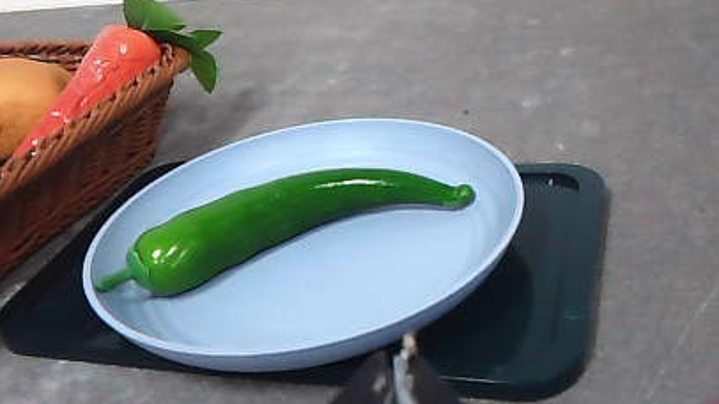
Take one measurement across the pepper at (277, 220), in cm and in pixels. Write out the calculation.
Physical size ≈ 14.5 cm
Edge pixels: (123, 267), (421, 177)
Size in the image = sqrt((421 - 123)^2 + (267 - 177)^2) = 311 px
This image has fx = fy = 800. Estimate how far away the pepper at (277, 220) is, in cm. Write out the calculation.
Depth = focal length * physical size / size in the image = 800 * 14.5 / 311 = 37.3 cm
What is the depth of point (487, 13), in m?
0.64
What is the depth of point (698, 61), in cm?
50.6
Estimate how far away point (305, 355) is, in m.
0.29
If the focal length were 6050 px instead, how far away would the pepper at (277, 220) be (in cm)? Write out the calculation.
Depth = focal length * physical size / size in the image = 6050 * 14.5 / 311 = 282.1 cm
